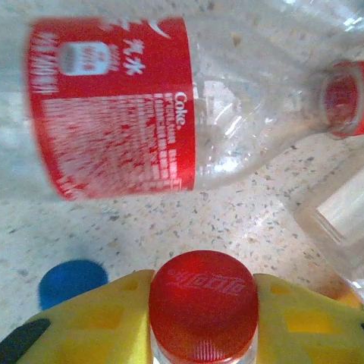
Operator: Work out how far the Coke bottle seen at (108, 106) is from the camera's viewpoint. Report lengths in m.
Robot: Roughly 0.082 m.
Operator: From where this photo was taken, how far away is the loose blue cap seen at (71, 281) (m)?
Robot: Roughly 0.134 m from the viewpoint.
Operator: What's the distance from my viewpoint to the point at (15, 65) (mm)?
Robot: Approximately 84 mm.
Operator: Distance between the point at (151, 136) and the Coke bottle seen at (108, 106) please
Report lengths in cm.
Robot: The distance is about 1.4 cm.
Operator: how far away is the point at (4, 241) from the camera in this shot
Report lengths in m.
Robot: Estimated at 0.164 m.
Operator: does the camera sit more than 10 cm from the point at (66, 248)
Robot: Yes
